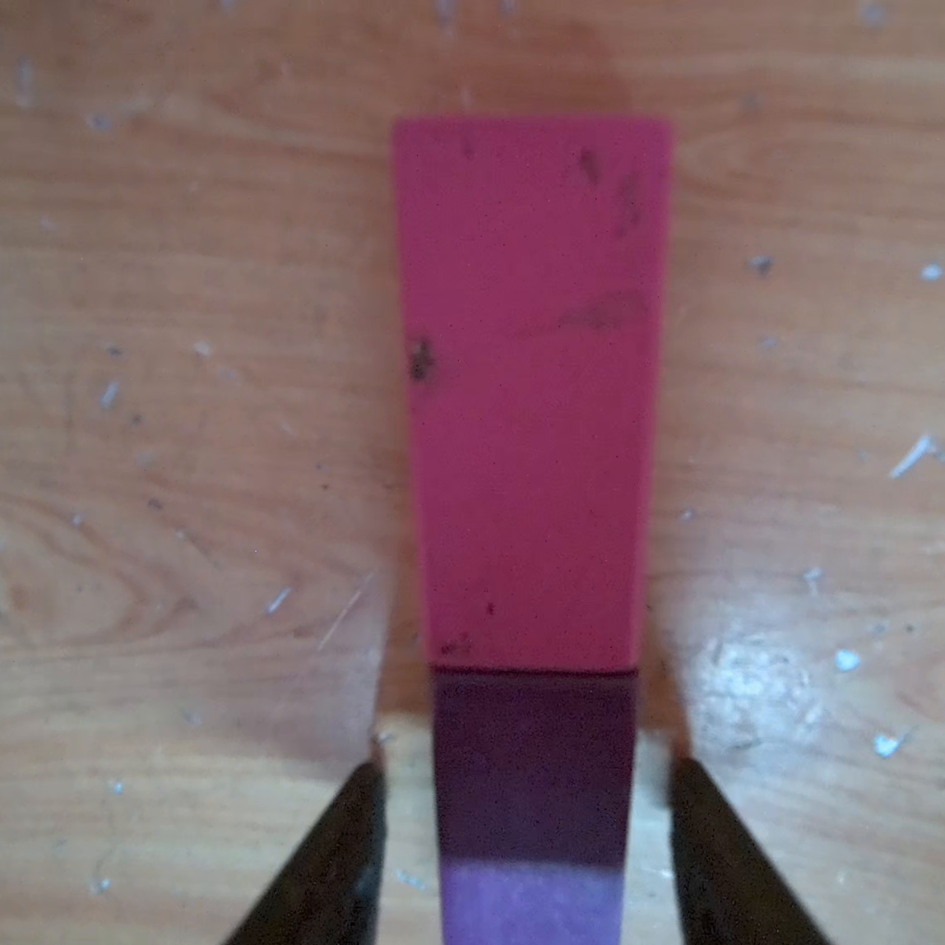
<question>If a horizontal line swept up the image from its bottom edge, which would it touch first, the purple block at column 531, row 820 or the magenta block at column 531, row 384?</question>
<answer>the purple block</answer>
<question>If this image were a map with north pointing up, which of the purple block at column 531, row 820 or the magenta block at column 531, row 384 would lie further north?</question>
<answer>the magenta block</answer>
